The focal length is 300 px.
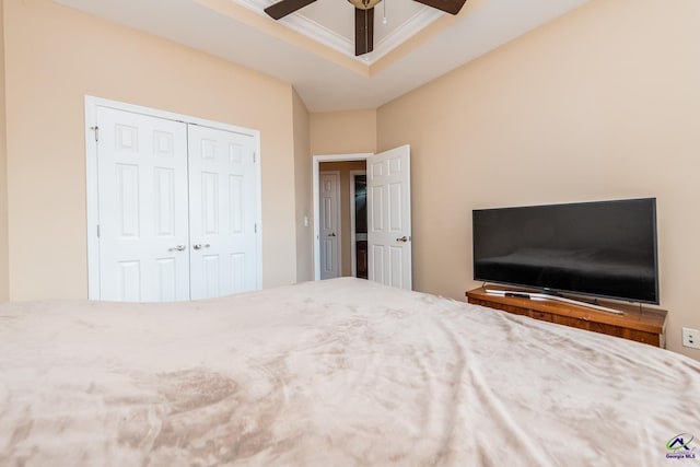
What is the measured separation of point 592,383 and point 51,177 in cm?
305

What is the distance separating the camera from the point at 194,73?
2684 millimetres

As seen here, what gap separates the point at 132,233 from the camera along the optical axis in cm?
238

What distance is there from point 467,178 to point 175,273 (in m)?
2.88

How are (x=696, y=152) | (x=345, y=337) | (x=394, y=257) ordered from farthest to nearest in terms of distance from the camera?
(x=394, y=257), (x=696, y=152), (x=345, y=337)

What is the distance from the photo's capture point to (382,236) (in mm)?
3805

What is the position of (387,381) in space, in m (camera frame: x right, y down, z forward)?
(0.09, 0.34, 0.69)

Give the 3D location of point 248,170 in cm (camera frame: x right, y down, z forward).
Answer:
(-103, -65, 303)

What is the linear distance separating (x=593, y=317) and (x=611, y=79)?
164 centimetres

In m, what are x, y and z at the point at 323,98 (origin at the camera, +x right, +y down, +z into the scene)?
(-0.34, -1.69, 3.72)

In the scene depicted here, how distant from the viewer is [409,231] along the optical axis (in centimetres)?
343

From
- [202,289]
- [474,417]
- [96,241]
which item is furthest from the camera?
[202,289]

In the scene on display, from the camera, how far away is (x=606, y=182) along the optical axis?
2.10m

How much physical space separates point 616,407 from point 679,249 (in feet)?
6.48

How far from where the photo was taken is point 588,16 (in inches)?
84.9

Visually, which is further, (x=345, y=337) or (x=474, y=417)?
(x=345, y=337)

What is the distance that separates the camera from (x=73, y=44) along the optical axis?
7.07 feet

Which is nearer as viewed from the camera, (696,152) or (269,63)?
(696,152)

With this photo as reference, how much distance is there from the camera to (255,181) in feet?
10.1

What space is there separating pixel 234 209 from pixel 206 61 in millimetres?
1372

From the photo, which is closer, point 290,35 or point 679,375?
point 679,375

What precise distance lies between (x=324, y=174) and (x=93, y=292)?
4.07 m

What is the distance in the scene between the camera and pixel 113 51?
231cm
